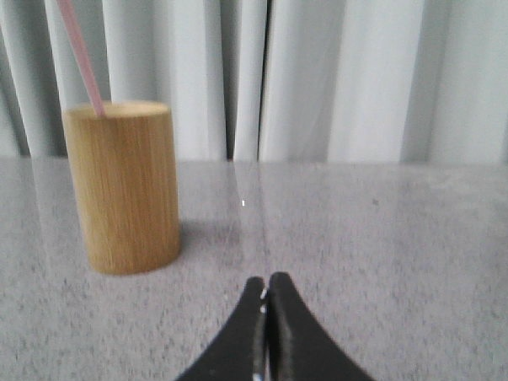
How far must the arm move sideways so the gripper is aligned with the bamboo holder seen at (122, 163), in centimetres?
11.3 centimetres left.
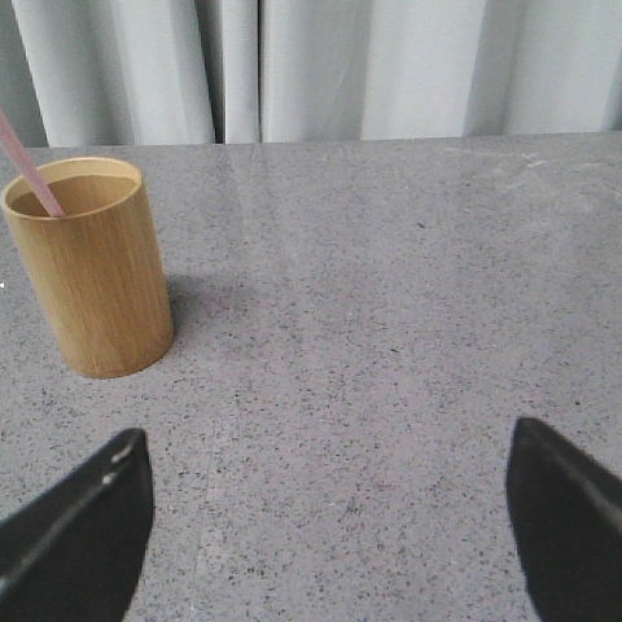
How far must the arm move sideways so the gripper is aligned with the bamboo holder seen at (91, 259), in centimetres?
14.5 centimetres left.
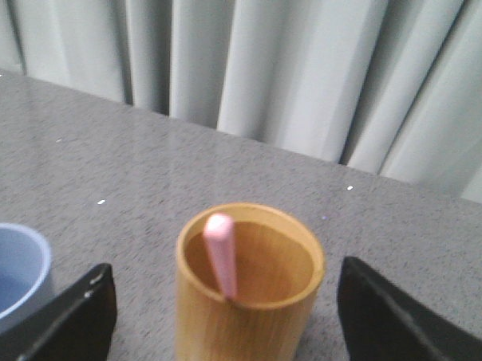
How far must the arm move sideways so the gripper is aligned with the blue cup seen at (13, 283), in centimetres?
14.8 centimetres left.
